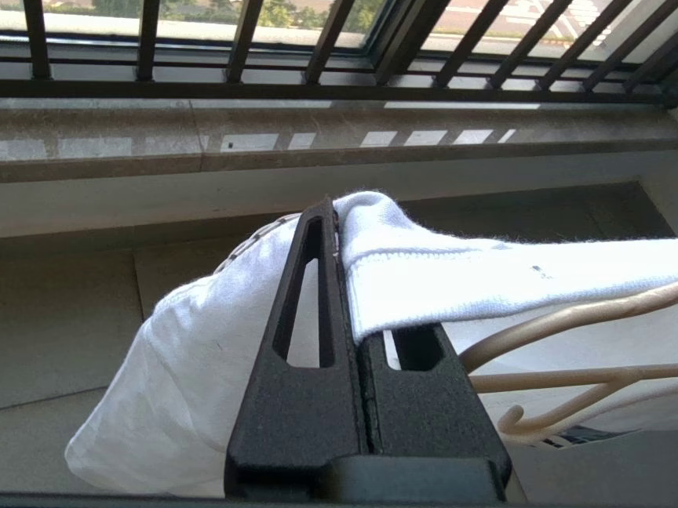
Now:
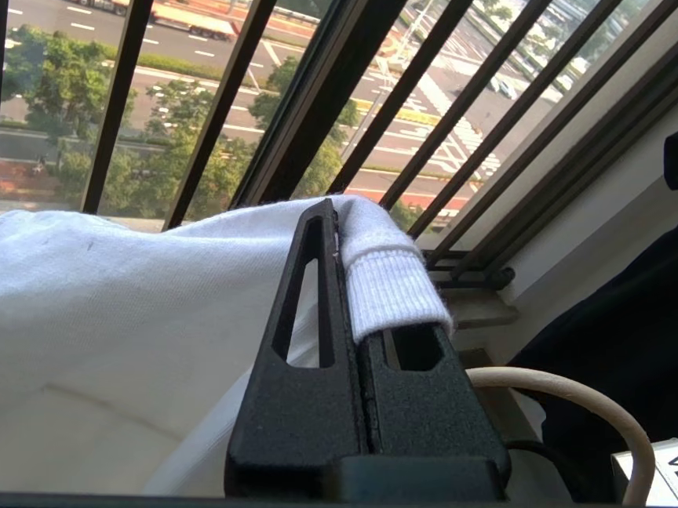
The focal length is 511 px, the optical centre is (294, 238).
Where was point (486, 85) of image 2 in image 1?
out of view
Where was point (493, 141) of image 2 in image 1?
out of view
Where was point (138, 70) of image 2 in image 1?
out of view
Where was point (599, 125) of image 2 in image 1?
out of view
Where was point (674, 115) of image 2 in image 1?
out of view
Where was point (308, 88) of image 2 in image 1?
out of view
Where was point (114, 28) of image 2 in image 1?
out of view
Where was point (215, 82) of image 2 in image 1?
out of view
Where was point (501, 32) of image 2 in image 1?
out of view
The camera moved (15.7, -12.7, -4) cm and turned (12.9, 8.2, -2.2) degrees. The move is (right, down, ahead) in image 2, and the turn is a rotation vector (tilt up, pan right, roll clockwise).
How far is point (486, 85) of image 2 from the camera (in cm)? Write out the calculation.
Match in image 1: out of view, so can't triangulate
Depth ~ 88.1 cm
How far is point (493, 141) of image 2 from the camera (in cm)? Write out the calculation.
Match in image 1: out of view, so can't triangulate
Depth ~ 97.8 cm
